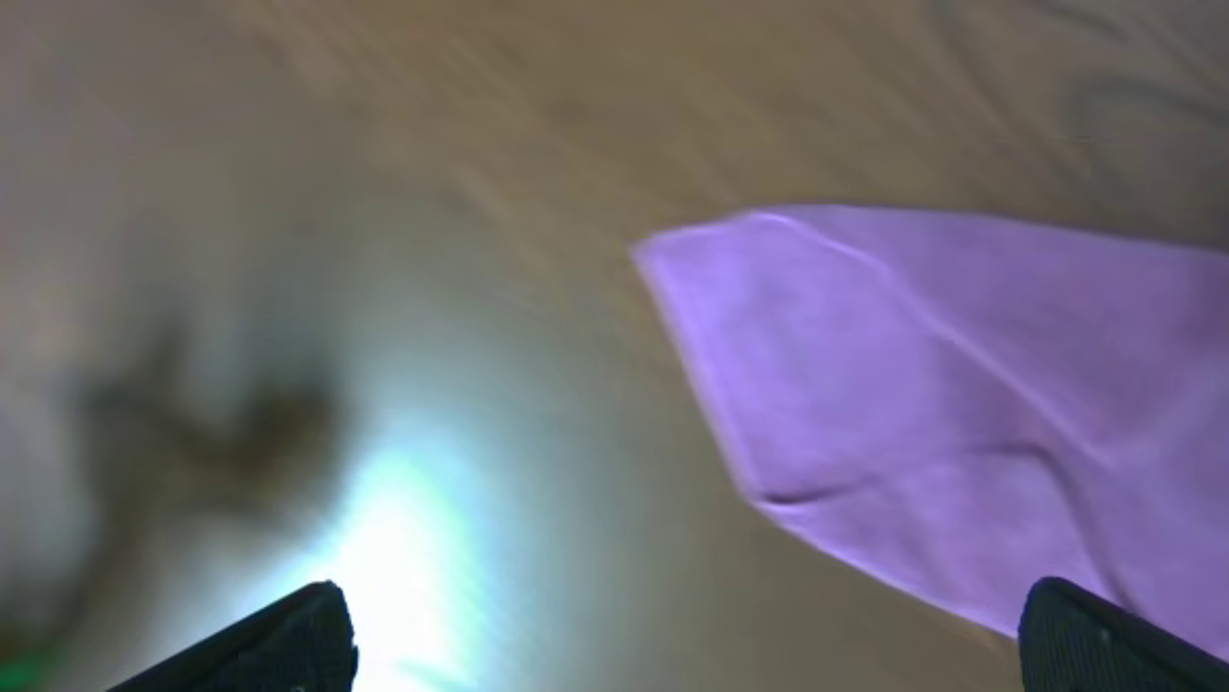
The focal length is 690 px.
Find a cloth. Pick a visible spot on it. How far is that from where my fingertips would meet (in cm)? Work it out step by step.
Where the fingertips would meet: at (673, 634), depth ≈ 9.5 cm
Cloth: at (1019, 403), depth ≈ 34.3 cm
Forward = object depth - fingertip depth = 34.3 - 9.5 = 24.8 cm
Right of the fingertips ≈ 17.1 cm
Down from the fingertips ≈ -2.3 cm
Distance = √(forward² + right² + down²) = √(24.8² + 17.1² + (-2.3)²) = 30.2 cm
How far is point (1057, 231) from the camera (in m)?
0.35
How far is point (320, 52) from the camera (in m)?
0.37
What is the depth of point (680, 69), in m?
0.36
